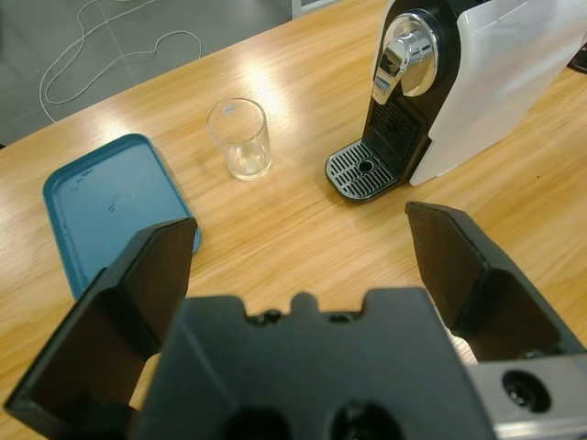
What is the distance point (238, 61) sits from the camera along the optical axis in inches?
19.08

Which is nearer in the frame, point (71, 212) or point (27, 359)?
point (27, 359)

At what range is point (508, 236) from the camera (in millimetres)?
347

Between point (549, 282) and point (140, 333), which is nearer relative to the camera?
point (140, 333)

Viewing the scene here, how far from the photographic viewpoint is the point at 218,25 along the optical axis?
1.71 meters

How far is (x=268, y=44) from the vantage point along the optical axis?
498mm

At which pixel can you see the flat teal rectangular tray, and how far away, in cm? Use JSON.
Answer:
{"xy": [111, 206], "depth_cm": 38.7}

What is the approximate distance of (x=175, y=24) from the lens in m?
1.74

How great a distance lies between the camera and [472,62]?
0.669ft

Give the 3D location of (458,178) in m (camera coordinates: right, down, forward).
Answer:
(0.222, -0.083, 0.382)

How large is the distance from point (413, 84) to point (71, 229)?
0.46m

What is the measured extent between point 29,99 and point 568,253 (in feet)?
7.97

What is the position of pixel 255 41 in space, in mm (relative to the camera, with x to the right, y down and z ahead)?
(-82, -363, 502)

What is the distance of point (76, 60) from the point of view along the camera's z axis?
1643 mm

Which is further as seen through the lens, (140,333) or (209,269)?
(209,269)

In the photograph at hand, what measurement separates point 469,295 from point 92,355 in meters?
0.10

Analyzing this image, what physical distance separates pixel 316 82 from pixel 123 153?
33.2 centimetres

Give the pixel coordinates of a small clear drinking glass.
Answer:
(239, 137)

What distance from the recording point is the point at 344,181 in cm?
36.0

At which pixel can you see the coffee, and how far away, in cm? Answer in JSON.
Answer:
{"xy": [249, 165], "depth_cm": 36.9}
